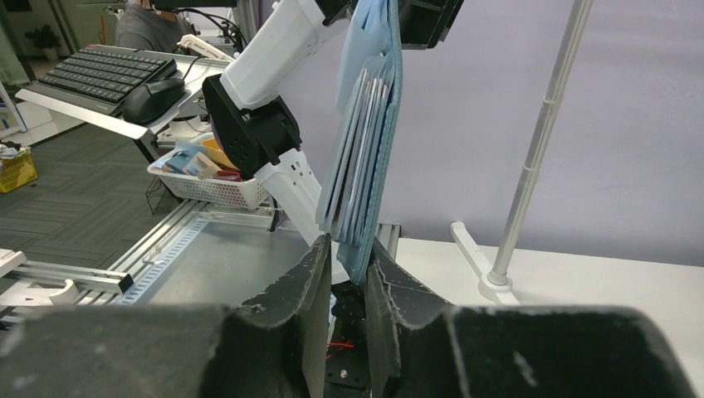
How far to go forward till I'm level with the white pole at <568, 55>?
336 millimetres
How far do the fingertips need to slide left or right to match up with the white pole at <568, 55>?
272 millimetres right
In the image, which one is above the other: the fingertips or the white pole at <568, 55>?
the white pole at <568, 55>
